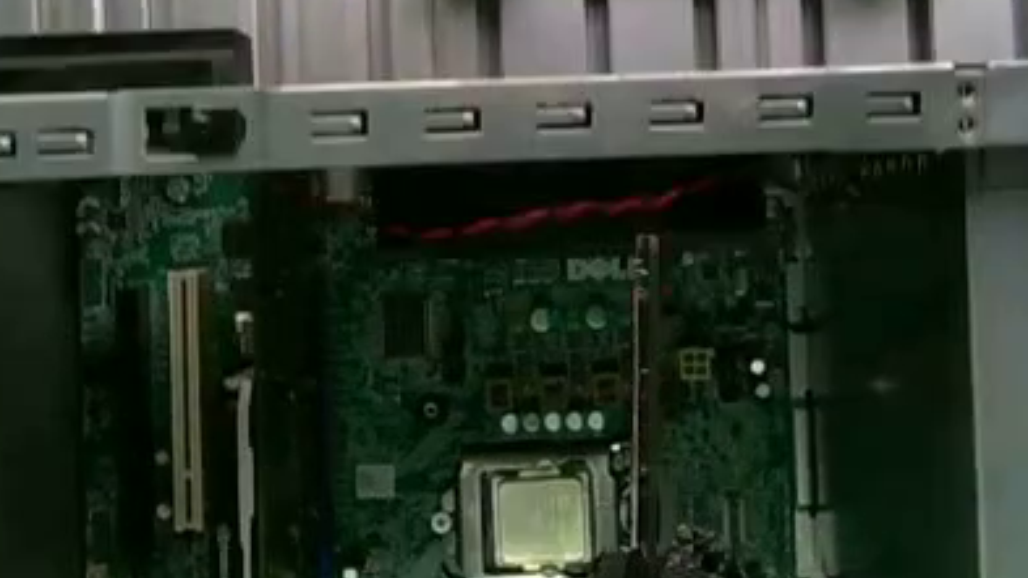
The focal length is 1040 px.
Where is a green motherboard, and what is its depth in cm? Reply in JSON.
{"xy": [451, 487], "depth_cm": 35.8}
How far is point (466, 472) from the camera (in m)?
0.354
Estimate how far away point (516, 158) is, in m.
0.204
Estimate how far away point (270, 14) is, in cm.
37.4
